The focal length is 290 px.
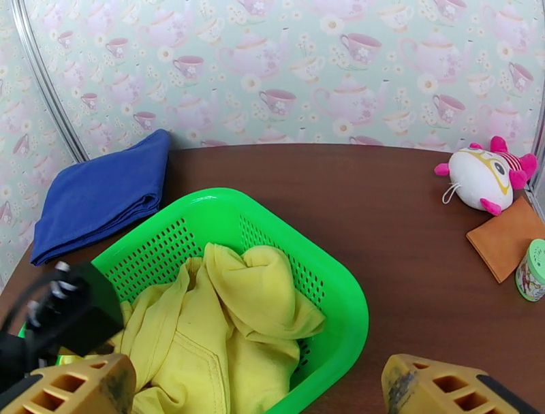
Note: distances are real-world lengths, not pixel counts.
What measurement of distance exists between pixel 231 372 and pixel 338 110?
1.471ft

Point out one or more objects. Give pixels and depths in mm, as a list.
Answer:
- basket [344,299]: 213 mm
- trousers [252,306]: 255 mm

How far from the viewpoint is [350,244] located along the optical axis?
1.182 feet

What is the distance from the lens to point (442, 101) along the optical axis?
38.9 centimetres

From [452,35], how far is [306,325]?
18.68 inches

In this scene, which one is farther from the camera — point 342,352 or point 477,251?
point 477,251

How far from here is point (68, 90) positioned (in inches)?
22.82

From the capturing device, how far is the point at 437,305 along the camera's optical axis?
0.28 metres

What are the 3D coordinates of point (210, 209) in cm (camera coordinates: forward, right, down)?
(31.8, -6.4, -1.8)

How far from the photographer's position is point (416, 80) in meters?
0.38

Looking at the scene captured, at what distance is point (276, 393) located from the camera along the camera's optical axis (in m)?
0.22

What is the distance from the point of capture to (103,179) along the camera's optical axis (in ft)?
1.63

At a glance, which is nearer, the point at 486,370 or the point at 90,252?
the point at 486,370

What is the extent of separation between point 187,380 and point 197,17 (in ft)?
1.81

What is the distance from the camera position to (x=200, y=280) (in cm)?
28.8

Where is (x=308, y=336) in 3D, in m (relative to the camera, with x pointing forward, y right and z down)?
(0.249, 0.038, 0.102)

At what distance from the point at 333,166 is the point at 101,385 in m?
0.47
